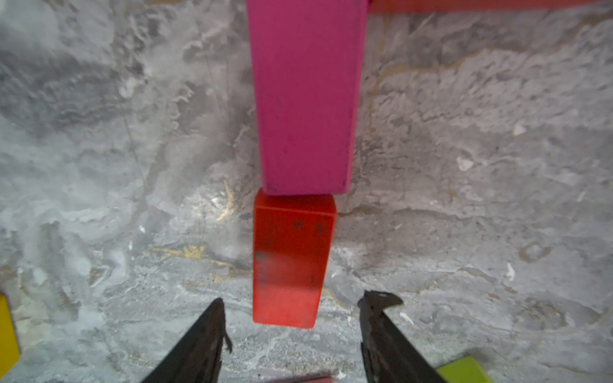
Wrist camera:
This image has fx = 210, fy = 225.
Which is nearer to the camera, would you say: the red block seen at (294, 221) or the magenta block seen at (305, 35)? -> The magenta block.
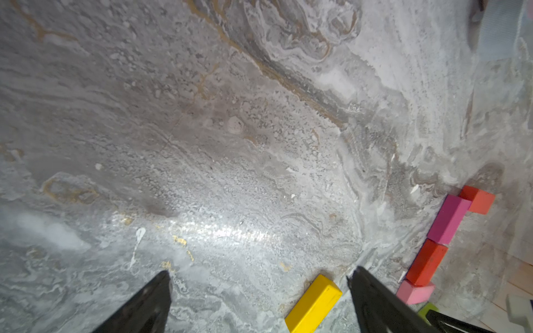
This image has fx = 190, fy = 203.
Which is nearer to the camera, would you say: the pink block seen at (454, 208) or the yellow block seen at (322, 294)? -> The yellow block.
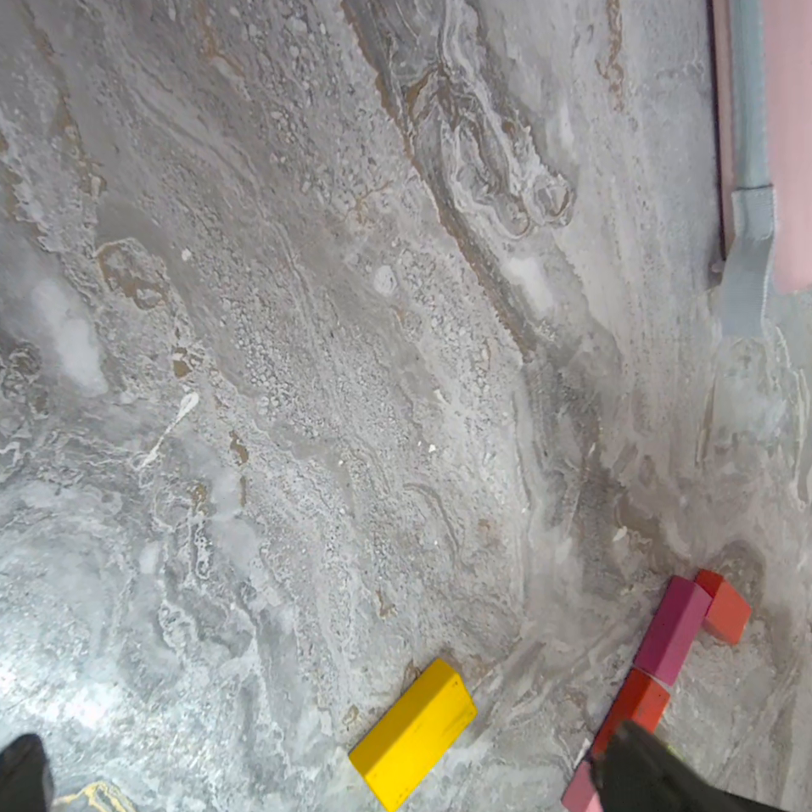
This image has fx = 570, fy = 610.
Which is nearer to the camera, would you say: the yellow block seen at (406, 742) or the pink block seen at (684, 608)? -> The yellow block.
